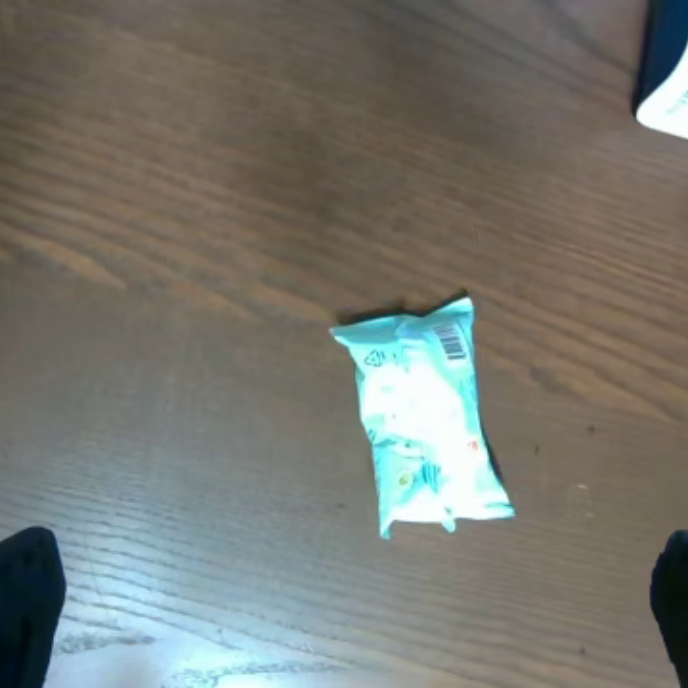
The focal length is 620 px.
Question: Looking down from my wrist, is the green packet off to my left? Yes or no?
Answer: No

